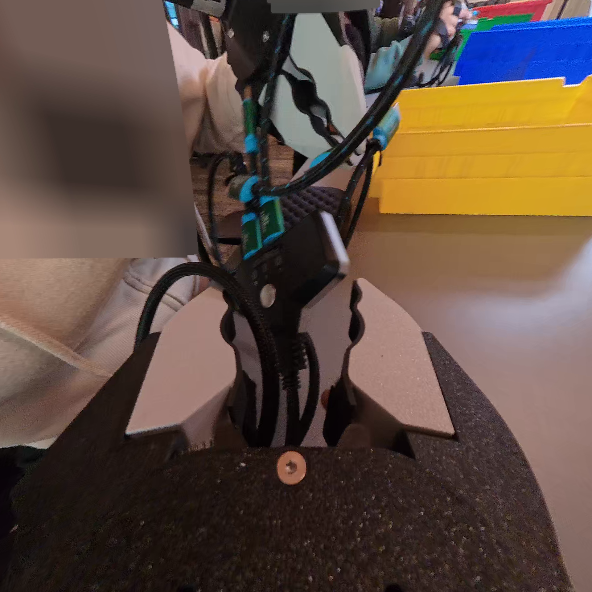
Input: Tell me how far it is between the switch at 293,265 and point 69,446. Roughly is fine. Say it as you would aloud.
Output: Nine centimetres.
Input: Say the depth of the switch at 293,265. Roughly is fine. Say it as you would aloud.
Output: Eleven centimetres.
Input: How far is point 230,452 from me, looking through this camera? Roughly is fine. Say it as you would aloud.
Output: Five centimetres.
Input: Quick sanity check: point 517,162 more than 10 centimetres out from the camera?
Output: Yes.
